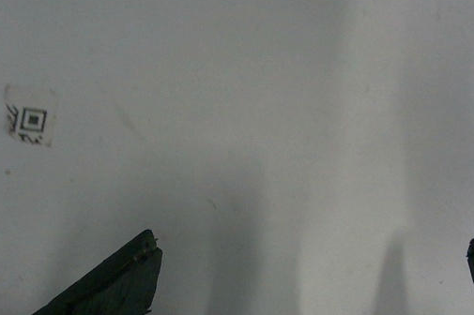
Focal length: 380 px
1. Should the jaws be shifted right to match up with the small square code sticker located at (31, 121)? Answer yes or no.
No.
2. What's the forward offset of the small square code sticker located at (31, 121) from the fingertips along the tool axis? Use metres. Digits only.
0.04
